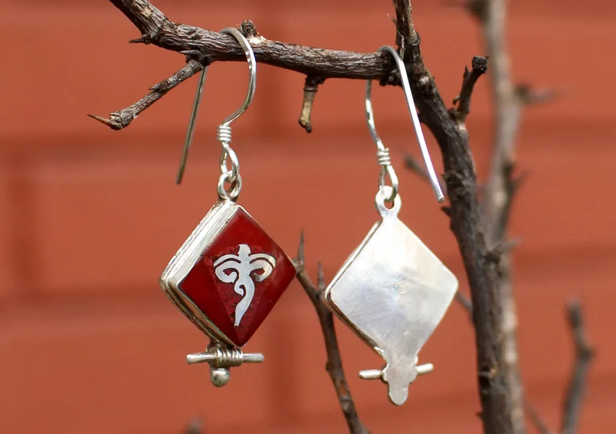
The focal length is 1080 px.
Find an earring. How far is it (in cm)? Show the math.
Location: (393, 276)
Edges: (393, 51), (393, 401)
Size in pixels = 401 − 51 = 350 px
Actual size ≈ 4.5 cm
Distance from the camera = focal length × actual size / size in pixels = 1080 × 4.5 / 350 = 13.9 cm
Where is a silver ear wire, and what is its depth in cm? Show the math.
Location: (227, 122)
Edges: (226, 198), (240, 32)
Size in pixels = √((240 − 226)² + (198 − 32)²) = 167 px
Actual size ≈ 2.1 cm
Distance from the camera = focal length × actual size / size in pixels = 1080 × 2.1 / 167 = 13.6 cm
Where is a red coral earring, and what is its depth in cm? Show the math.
Location: (227, 259)
Edges: (222, 385), (231, 28)
Size in pixels = √((231 − 222)² + (385 − 28)²) = 357 px
Actual size ≈ 4.4 cm
Distance from the camera = focal length × actual size / size in pixels = 1080 × 4.4 / 357 = 13.3 cm
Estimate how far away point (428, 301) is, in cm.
14.0
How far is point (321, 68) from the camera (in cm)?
12.5
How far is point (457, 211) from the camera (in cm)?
13.7
